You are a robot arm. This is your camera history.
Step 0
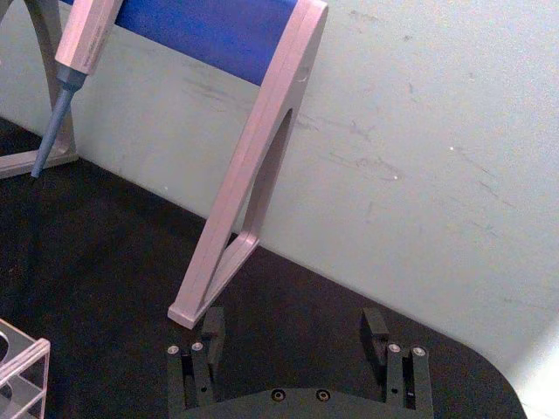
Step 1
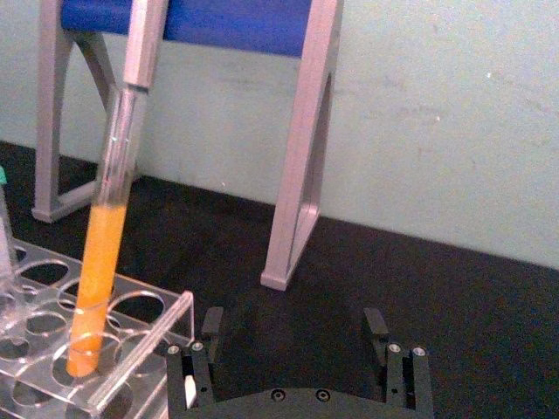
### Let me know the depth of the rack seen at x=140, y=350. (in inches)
6.5 inches.

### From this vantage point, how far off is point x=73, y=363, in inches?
6.7 inches.

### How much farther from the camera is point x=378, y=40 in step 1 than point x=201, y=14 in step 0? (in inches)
4.6 inches.

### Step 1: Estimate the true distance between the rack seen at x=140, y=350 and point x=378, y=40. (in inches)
14.9 inches.

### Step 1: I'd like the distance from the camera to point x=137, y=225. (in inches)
16.0 inches.

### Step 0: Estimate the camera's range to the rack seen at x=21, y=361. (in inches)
6.1 inches.

